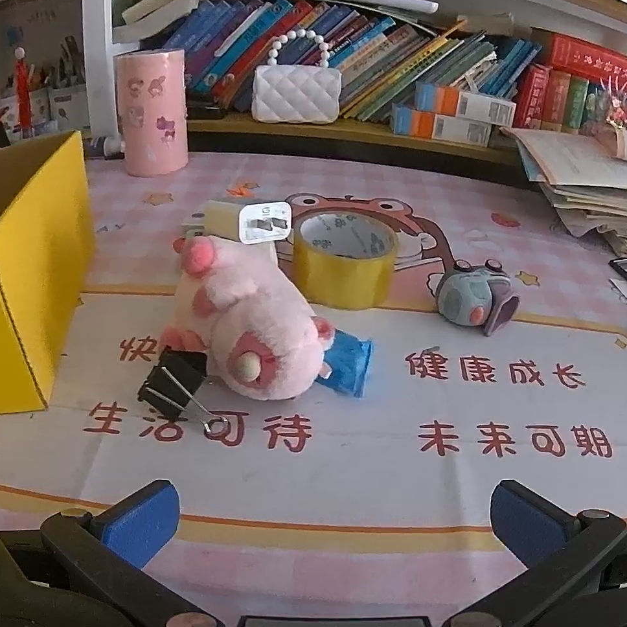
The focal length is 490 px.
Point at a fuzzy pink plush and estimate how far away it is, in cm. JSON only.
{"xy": [245, 328], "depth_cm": 24.4}
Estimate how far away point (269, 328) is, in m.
0.243
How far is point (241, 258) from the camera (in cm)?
26.6
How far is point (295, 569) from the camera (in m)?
0.212
